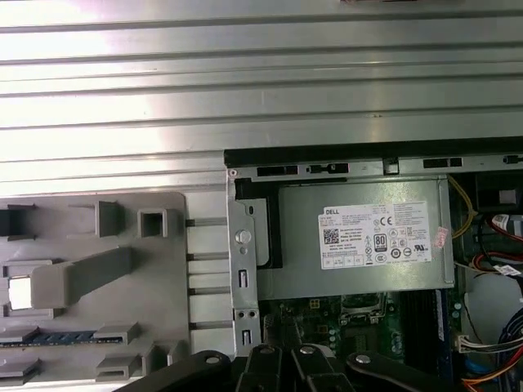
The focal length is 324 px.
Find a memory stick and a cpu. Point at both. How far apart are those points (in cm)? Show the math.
Memory stick: at (61, 336), depth: about 35.1 cm
Cpu: at (18, 292), depth: about 34.9 cm
Offset across the image: about 6.7 cm
Depth offset = 35.1 - 34.9 = 0.2 cm
Total distance = sqrt(offset across the image^2 + depth offset^2) = sqrt(6.7^2 + 0.2^2) = 6.7 cm
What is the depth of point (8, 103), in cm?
37.6
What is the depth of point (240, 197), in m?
0.208
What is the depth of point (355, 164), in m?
0.213
